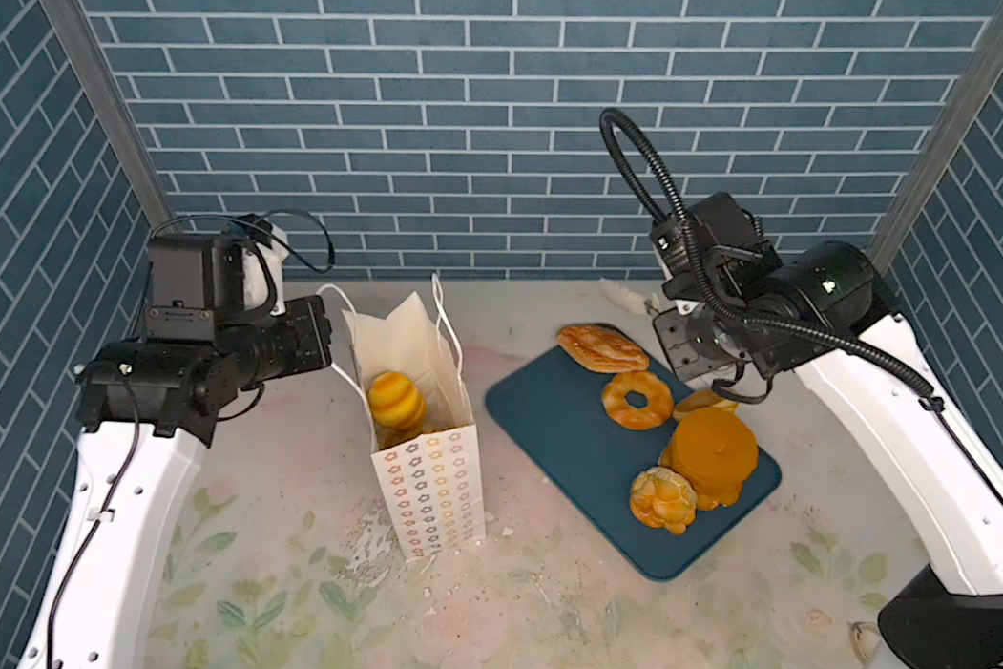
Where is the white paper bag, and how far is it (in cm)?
(423, 439), 72.9 cm
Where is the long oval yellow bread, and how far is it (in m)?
(397, 407), 0.897 m
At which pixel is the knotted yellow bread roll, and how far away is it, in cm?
(662, 497), 89.3 cm
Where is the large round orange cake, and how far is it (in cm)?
(716, 449), 92.3 cm
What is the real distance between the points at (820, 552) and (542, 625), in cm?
38.6
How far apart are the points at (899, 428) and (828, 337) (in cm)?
7.8
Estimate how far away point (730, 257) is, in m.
0.51
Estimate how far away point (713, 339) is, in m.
0.54
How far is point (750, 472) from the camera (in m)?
0.92
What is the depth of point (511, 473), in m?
1.00
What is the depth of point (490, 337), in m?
1.17
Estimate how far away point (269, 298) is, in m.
0.60
